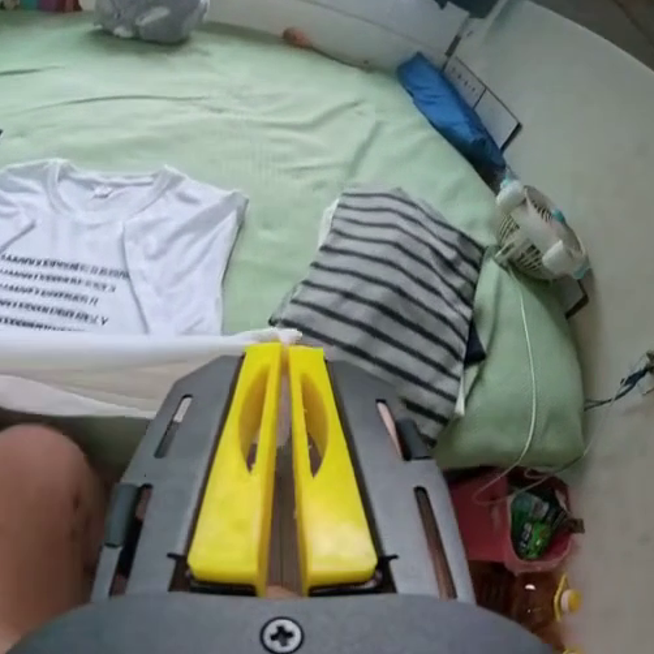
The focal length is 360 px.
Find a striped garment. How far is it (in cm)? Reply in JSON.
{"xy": [390, 288], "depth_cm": 51.3}
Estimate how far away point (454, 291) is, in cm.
57.6
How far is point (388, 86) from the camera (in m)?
1.246
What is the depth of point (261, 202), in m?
0.637
